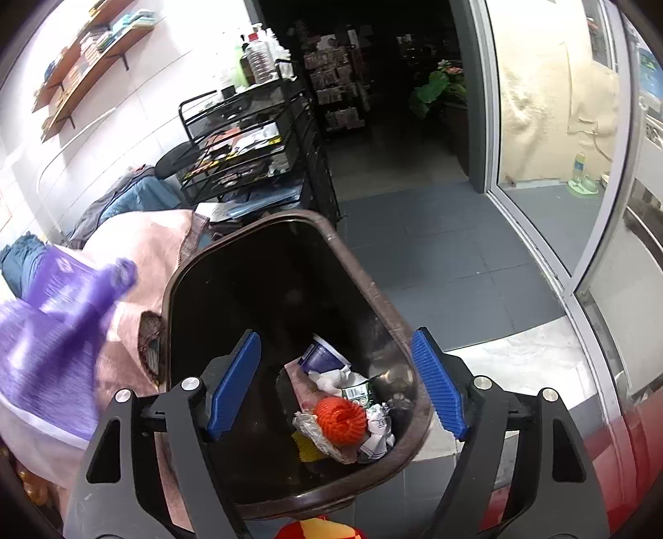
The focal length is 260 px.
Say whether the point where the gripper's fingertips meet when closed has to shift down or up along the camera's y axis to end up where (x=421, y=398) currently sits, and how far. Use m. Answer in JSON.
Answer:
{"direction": "down", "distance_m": 0.040}

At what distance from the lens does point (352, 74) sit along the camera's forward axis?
2.40 m

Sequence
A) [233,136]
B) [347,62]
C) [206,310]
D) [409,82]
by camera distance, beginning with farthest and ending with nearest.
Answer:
1. [409,82]
2. [347,62]
3. [233,136]
4. [206,310]

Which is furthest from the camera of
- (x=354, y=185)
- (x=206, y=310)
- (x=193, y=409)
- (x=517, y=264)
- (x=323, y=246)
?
(x=354, y=185)

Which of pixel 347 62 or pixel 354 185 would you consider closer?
pixel 354 185

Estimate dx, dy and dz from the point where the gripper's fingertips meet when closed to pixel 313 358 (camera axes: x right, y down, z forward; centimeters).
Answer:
(-4.1, 11.6, 28.4)

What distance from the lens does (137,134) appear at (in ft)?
3.25

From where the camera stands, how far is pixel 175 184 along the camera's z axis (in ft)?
3.81

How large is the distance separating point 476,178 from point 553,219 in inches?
21.45

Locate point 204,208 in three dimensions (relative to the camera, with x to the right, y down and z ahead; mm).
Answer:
(-415, -185, 708)

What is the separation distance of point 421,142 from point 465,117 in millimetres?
758

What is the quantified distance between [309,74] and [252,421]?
3218 mm

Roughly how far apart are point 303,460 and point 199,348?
27.0 cm

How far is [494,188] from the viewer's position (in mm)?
1216

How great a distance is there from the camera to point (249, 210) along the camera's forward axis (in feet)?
2.22

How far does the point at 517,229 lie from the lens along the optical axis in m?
1.02

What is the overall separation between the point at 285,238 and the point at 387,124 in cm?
304.9

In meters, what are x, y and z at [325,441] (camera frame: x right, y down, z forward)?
(-0.013, 0.214, 0.261)

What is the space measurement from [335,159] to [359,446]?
7.491ft

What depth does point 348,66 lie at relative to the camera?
7.451 feet

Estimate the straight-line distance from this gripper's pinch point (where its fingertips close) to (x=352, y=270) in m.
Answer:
0.10

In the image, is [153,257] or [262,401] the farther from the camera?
[262,401]

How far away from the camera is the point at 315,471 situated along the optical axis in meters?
0.33

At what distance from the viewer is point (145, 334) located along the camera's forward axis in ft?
0.57

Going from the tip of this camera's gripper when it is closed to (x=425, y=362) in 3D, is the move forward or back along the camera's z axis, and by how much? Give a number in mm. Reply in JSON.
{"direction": "back", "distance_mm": 33}

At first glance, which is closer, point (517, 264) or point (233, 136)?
point (233, 136)

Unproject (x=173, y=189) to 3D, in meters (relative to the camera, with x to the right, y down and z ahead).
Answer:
(-0.912, -0.441, 1.172)
